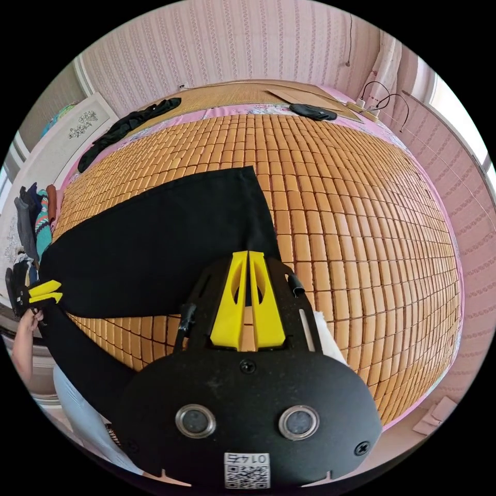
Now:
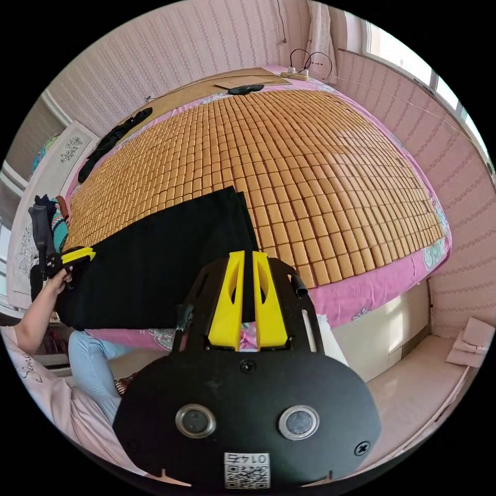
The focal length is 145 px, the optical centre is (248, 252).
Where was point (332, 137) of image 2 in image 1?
[425, 260]
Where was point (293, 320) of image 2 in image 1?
on the gripper
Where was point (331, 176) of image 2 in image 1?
[411, 345]
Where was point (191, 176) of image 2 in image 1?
hidden
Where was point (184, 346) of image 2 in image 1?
on the gripper
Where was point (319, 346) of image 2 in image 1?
on the gripper
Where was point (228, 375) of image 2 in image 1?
on the gripper
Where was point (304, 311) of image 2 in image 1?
on the gripper
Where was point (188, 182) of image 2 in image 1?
hidden
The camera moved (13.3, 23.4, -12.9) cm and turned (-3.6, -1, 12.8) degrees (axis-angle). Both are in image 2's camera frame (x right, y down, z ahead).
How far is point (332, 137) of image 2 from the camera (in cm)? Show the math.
Same point in image 1: (425, 260)
Lens distortion: too large to triangulate
Depth by eye ~ 27.7 cm
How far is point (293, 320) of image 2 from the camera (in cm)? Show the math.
Same point in image 1: it moves with the camera, so can't triangulate
Depth by eye ~ 6.5 cm
